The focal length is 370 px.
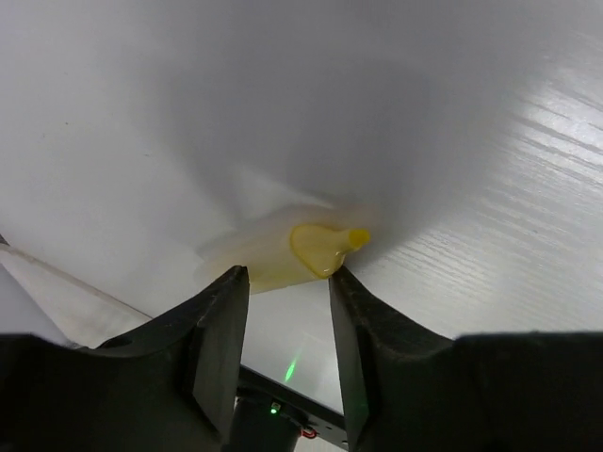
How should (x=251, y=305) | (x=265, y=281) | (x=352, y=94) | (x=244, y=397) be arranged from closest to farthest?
(x=352, y=94) < (x=265, y=281) < (x=251, y=305) < (x=244, y=397)

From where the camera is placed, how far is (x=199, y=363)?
0.255 feet

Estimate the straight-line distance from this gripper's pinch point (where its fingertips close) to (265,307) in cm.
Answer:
5.6

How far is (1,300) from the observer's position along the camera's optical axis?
0.375 metres

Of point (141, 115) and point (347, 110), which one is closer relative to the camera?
point (347, 110)

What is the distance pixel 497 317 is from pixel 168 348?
11.0 cm

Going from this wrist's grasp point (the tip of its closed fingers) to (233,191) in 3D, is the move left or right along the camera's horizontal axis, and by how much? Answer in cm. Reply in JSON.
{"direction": "left", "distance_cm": 2.0}

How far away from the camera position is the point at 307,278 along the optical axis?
0.154 metres

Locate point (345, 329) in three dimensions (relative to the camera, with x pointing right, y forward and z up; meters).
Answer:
(0.011, 0.097, -0.026)

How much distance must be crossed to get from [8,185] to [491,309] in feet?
0.841

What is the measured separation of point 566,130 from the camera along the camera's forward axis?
0.074 m

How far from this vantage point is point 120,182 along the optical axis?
0.518 feet

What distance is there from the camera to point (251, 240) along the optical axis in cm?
15.2

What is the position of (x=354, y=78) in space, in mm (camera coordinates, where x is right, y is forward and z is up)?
(11, 83, 35)

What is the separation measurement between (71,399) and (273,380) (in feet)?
0.929

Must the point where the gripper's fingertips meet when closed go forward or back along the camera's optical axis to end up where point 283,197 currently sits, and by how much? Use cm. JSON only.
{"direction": "back", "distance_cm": 2.6}

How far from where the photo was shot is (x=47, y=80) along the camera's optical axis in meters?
0.126

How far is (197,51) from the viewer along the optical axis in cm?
9.4

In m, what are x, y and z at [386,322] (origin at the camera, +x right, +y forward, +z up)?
(0.019, 0.086, -0.021)

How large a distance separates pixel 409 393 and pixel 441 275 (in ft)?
0.264

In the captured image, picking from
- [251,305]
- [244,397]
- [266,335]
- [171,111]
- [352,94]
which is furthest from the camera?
[244,397]

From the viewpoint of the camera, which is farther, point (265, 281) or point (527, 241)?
point (265, 281)

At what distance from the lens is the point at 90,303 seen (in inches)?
12.94

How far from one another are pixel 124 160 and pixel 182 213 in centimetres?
3.0

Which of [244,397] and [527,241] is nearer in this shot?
[527,241]

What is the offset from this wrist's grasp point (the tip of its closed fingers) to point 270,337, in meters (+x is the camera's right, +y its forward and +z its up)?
(-0.015, 0.078, -0.049)

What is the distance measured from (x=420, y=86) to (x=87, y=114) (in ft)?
0.383
